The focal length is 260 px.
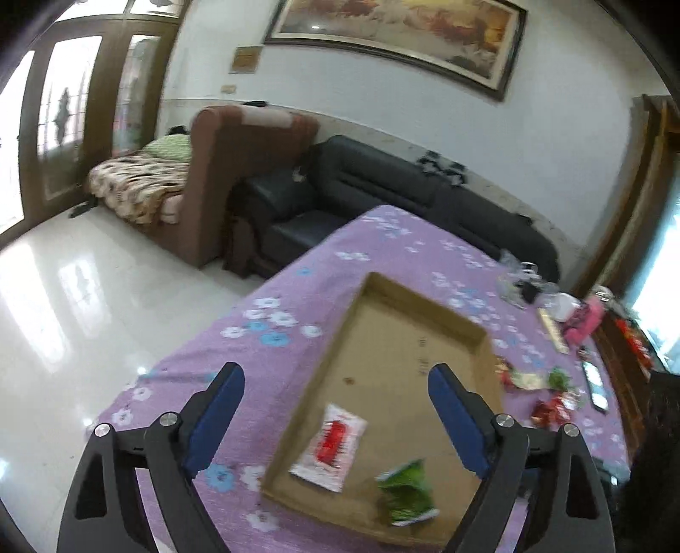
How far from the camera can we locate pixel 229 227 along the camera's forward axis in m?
1.343

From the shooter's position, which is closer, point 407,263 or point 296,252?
point 407,263

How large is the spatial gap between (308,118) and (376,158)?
1.884 feet

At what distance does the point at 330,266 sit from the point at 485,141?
166.5 centimetres

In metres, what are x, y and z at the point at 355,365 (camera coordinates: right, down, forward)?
(0.020, 0.075, 0.265)

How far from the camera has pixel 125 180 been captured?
1.219 m

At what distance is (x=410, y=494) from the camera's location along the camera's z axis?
145 millimetres

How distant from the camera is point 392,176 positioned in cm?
143.9

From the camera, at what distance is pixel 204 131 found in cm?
89.4

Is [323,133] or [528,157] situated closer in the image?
[528,157]

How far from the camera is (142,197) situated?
1178 mm

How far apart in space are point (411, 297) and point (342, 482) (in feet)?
0.836

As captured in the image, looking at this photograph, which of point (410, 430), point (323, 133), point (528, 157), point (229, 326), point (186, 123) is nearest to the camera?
point (410, 430)

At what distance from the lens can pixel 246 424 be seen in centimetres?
17.7

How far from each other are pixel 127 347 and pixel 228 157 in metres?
0.995

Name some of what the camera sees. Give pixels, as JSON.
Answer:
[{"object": "cardboard tray", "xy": [335, 340]}]

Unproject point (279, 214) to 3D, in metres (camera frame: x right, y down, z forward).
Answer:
(-0.280, -0.388, 1.229)

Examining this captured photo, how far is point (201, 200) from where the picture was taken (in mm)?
1091
